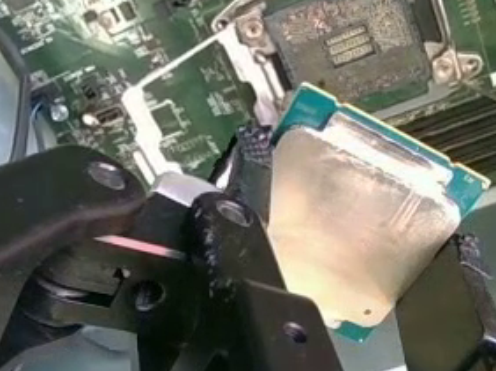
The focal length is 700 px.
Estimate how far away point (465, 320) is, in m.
0.131
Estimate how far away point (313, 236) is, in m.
0.148
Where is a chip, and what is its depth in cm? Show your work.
Position in the image: (347, 41)
Endpoints: (287, 68), (416, 25)
Size in pixels = sqrt((416 - 287)^2 + (68 - 25)^2) = 136 px
Actual size ≈ 5.7 cm
Distance = focal length * actual size / size in pixels = 700 * 5.7 / 136 = 29.3 cm
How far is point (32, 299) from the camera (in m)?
0.098
